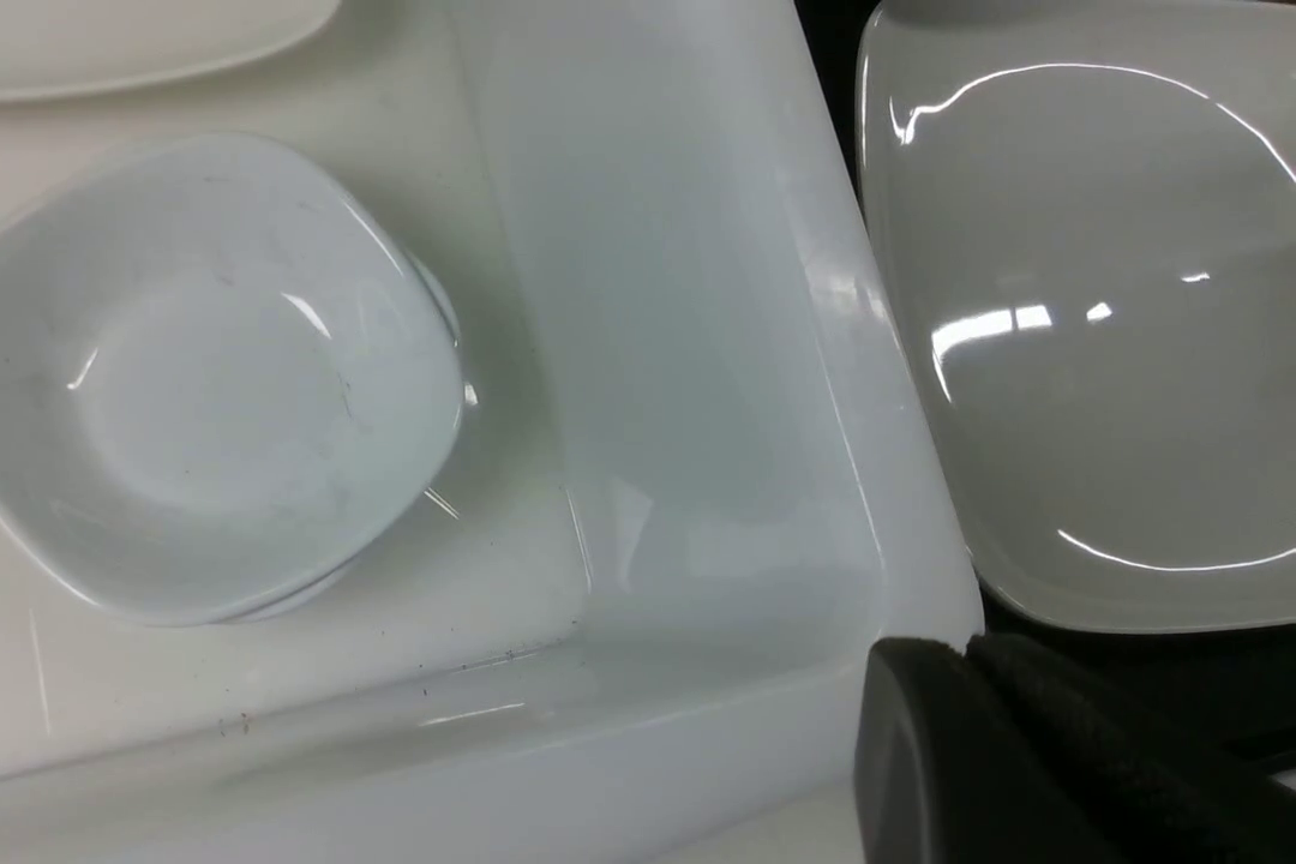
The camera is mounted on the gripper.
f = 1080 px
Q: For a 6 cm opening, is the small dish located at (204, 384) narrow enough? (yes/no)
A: no
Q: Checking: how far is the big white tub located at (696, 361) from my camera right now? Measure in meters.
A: The big white tub located at (696, 361) sits about 0.257 m away.
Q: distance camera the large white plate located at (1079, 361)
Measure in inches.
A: The depth is 15.7 in.
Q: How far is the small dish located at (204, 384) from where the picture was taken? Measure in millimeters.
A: Close to 301 mm.
